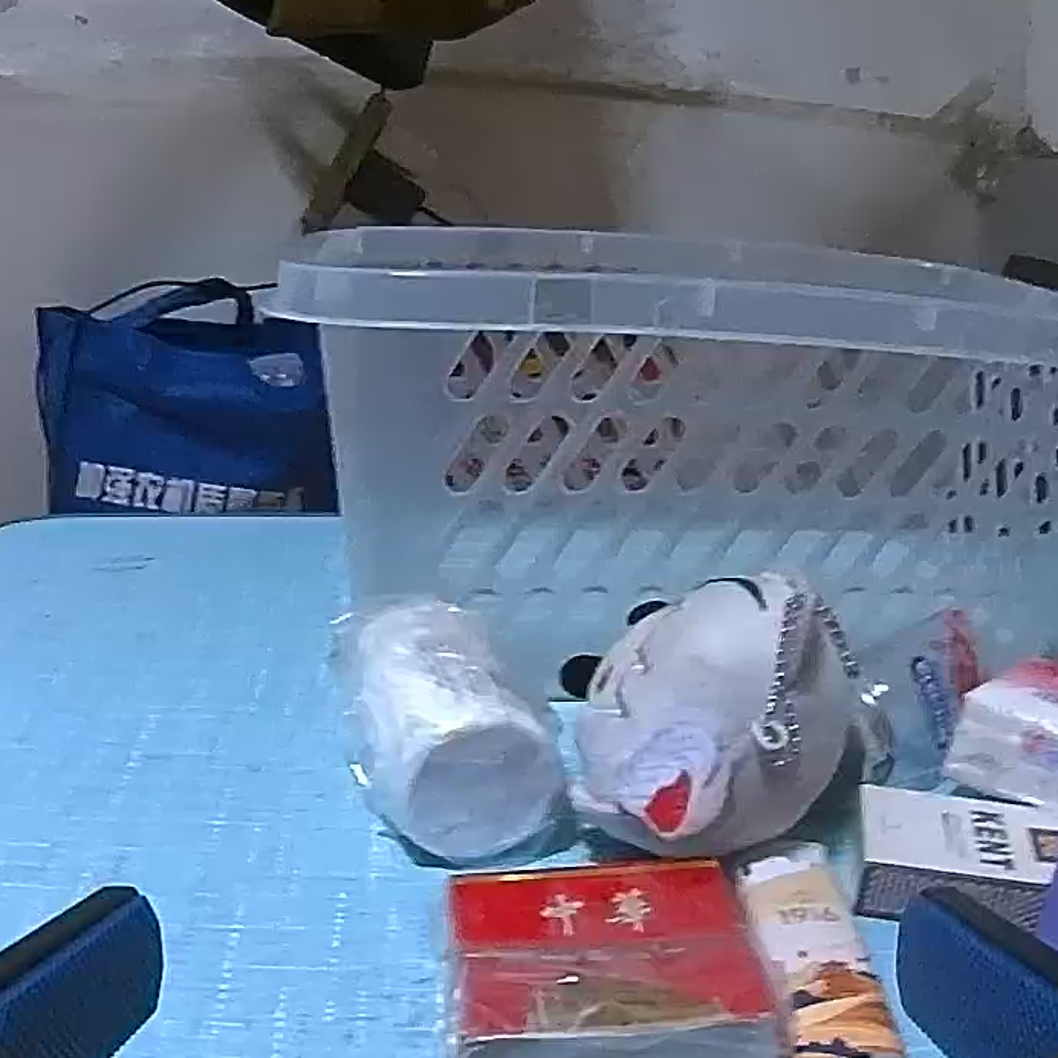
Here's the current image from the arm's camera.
If a pointer moved straight across the picture from right to left, would it pass the red cigarette pack before the white wrapped roll?
Answer: Yes.
Suppose you tipped the photo onto its side so its top edge faced right. Which of the grey plush toy or the red cigarette pack would sit nearer the left edge?
Answer: The red cigarette pack.
With pixel x increasing to the right, is the image centre's x minus the grey plush toy's x-coordinate positive or negative?
Answer: Negative.
To shove the grey plush toy toward the middle of the image, which side of it do you press on, right or left?
Answer: Right.
Measured horizontally, which is nearer the left border of the photo: the red cigarette pack or the lighter?
Answer: The red cigarette pack.
If you slide a sheet of paper down over the printed photo from its top edge, which of the grey plush toy or the lighter gets hidden first?
Answer: The grey plush toy.
